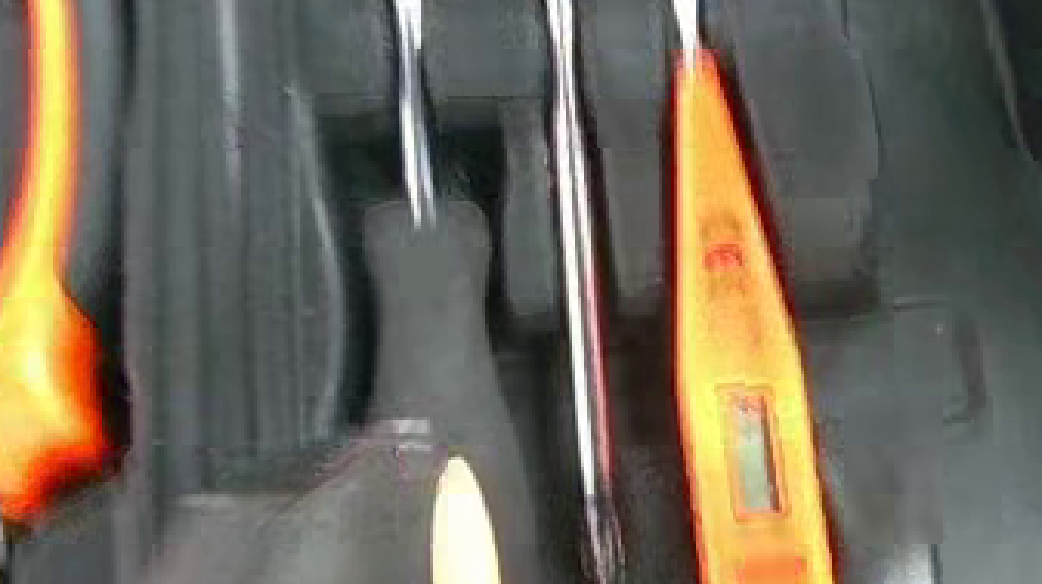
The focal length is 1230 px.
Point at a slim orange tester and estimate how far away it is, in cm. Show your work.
Position in the image: (759, 523)
Opposite edges: (675, 394), (804, 377)
Size in the image = √((804 - 675)² + (394 - 377)²) = 130 px
True size ≈ 1.7 cm
Depth = focal length × true size / size in the image = 1230 × 1.7 / 130 = 16.1 cm
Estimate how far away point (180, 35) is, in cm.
16.4
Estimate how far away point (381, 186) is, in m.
0.171
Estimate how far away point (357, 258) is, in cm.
16.6
